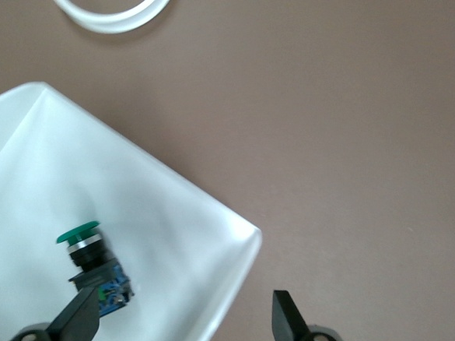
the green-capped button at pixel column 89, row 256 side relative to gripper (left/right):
Left
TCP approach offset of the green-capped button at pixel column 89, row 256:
3.6 inches
